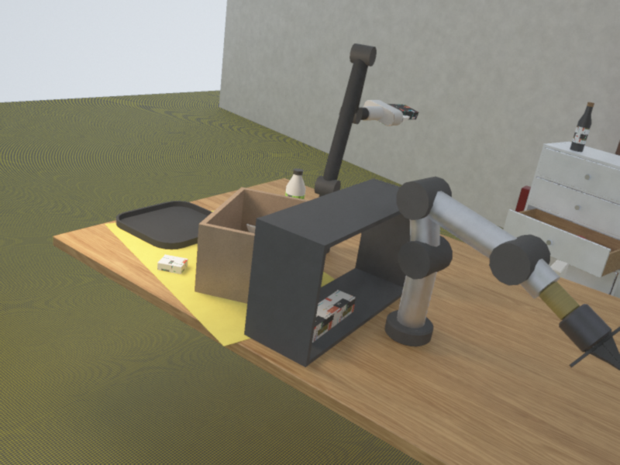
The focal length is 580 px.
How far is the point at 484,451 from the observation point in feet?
3.206

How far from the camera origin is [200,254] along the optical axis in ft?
4.284

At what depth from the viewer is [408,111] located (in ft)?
6.476

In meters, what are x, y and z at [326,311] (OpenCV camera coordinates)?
(0.036, 0.169, 1.244)

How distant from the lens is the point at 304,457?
1.741 metres

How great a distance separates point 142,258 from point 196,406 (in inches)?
25.85

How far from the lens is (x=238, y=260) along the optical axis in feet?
4.235

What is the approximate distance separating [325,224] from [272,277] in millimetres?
145

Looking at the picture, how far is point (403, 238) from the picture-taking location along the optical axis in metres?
1.453

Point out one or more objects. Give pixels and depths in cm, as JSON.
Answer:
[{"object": "box", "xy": [172, 264], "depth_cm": 141.0}, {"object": "tray", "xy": [164, 224], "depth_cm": 167.6}]

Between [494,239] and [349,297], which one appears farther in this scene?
[349,297]

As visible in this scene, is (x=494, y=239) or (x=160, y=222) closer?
(x=494, y=239)

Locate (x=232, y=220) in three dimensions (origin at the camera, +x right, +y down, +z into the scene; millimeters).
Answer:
(-200, -31, 1487)

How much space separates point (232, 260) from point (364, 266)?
0.403 metres

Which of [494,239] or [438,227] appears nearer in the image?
[494,239]

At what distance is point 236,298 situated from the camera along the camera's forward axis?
1326mm

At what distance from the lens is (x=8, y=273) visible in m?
2.502

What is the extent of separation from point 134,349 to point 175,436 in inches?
19.08
